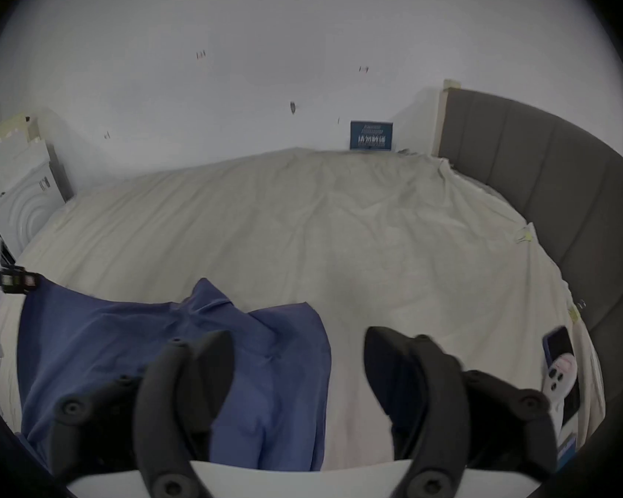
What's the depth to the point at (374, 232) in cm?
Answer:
It's about 35.4 centimetres away.
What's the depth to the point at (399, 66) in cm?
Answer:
It's about 53.7 centimetres away.
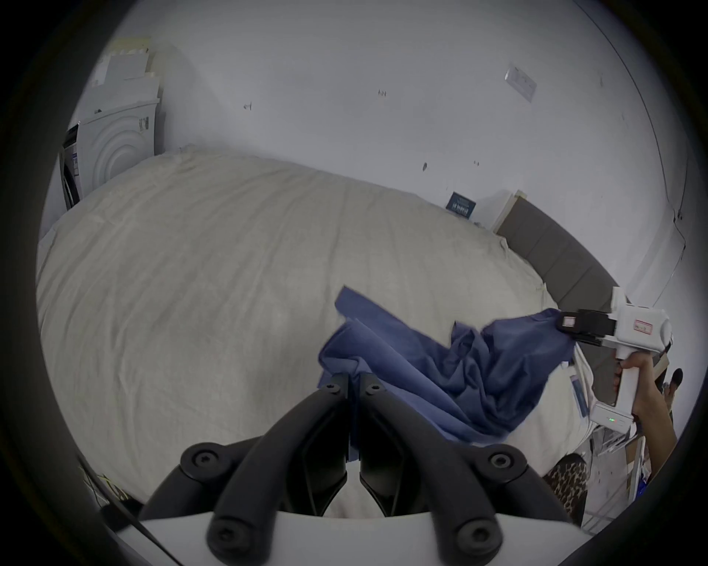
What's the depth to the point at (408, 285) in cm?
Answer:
It's about 42.5 centimetres away.
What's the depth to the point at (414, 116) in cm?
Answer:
It's about 77.7 centimetres away.
